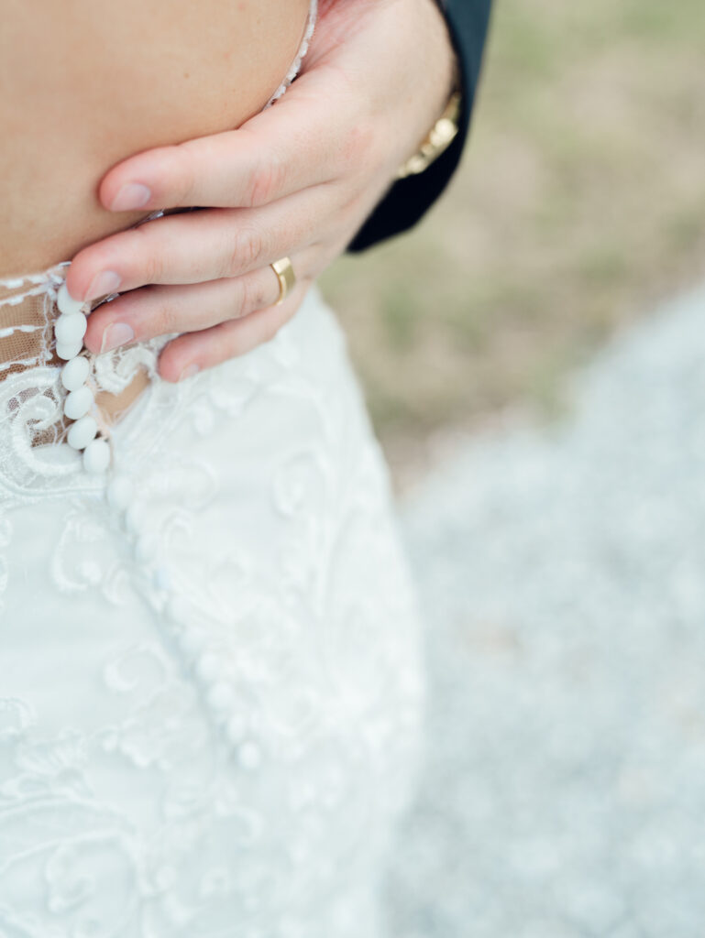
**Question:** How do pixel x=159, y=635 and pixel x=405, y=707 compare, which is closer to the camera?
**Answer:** pixel x=159, y=635

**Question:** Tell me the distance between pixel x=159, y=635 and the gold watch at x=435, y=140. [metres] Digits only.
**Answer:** 0.176

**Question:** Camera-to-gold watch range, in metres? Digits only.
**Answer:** 0.435

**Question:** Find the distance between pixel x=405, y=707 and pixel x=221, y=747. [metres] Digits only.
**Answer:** 0.111

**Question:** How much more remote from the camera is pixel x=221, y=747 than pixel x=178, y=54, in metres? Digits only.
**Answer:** 0.088

